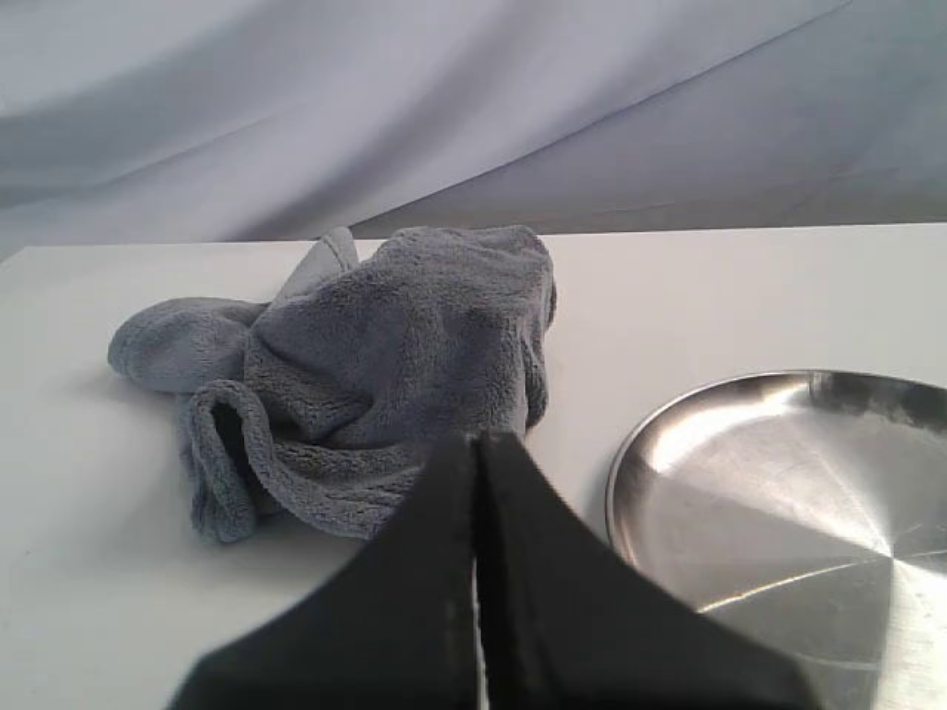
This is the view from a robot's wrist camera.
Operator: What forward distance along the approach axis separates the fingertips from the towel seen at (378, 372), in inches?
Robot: 9.5 in
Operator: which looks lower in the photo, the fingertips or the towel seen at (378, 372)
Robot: the fingertips
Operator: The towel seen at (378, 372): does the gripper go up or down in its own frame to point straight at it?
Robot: down
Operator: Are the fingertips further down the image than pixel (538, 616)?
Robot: no
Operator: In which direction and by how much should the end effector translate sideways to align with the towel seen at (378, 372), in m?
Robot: 0.049 m left
